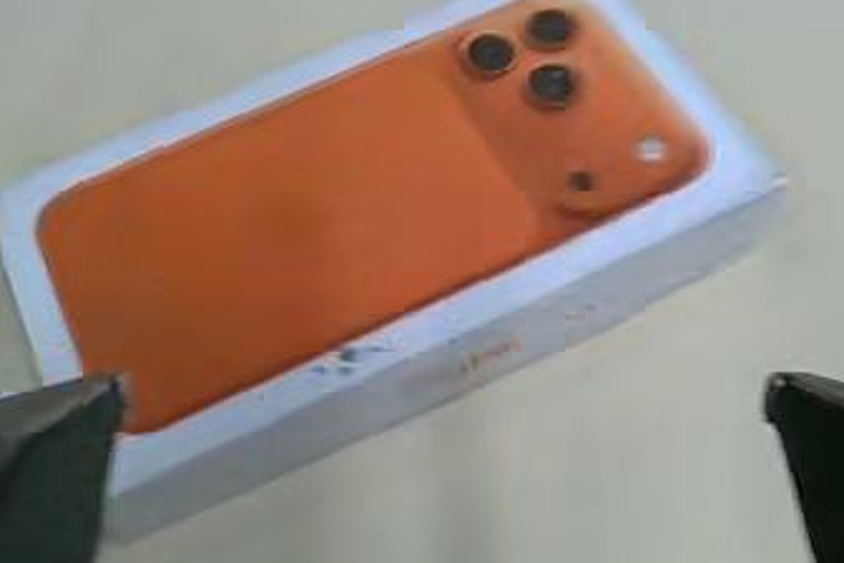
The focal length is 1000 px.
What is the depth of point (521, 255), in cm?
20.6
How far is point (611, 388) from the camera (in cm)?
22.2
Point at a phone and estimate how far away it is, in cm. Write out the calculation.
Pixel: (541, 79)
Edges: (69, 328), (651, 73)
Size in pixels = √((651 - 69)² + (328 - 73)²) = 635 px
True size ≈ 14.1 cm
Distance from the camera = focal length · true size / size in pixels = 1000 · 14.1 / 635 = 22.2 cm
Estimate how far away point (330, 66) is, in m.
0.235
